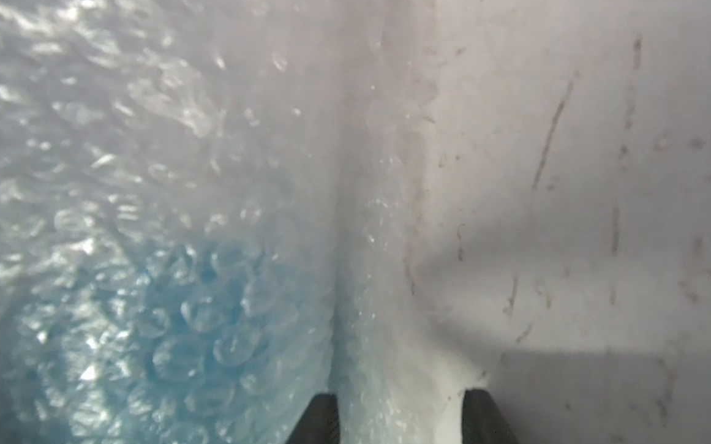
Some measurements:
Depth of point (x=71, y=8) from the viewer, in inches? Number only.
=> 2.8
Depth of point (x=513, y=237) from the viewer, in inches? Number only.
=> 3.4
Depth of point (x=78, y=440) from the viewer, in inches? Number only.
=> 4.3
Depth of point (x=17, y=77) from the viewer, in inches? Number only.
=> 3.0
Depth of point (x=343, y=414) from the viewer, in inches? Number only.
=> 5.4
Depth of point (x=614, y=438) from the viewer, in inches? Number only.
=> 3.0
